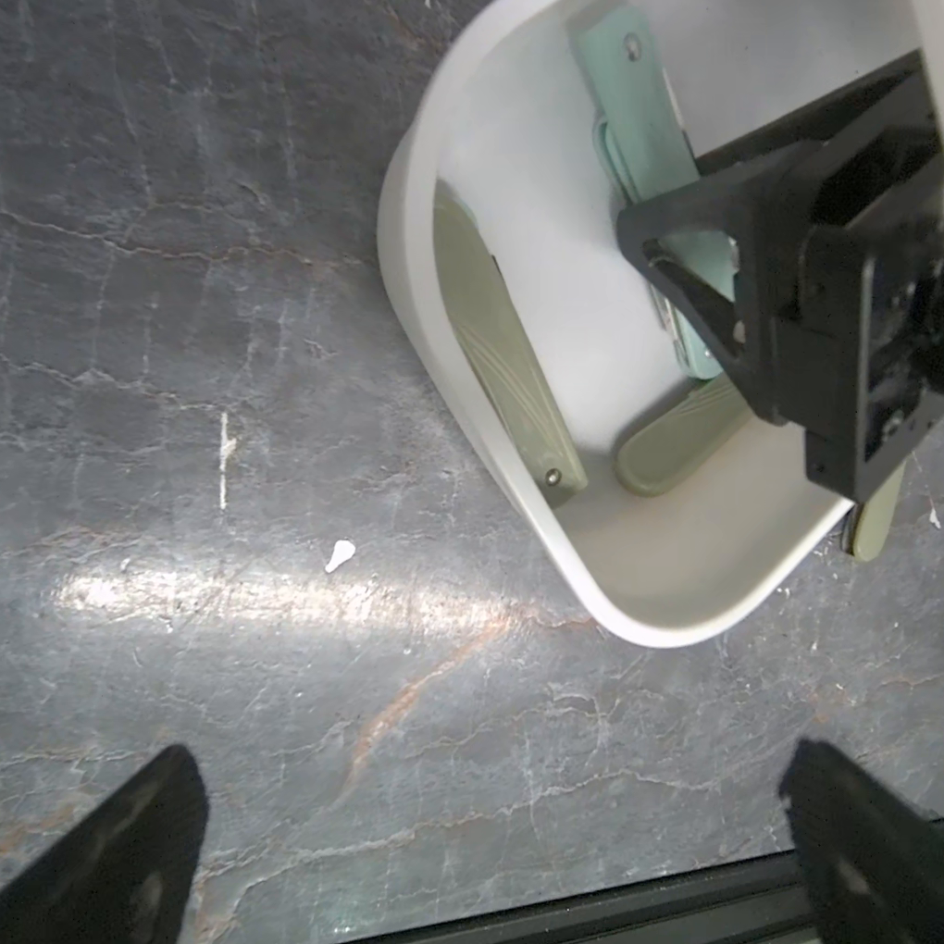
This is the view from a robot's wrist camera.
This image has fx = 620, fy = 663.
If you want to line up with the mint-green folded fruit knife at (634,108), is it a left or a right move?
Should be right.
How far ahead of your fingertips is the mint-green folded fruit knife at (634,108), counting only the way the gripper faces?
About 15.9 cm.
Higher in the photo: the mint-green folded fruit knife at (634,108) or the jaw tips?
In the photo, the mint-green folded fruit knife at (634,108) appears higher than the jaw tips.
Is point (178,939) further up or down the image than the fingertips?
In the image, point (178,939) appears further down.
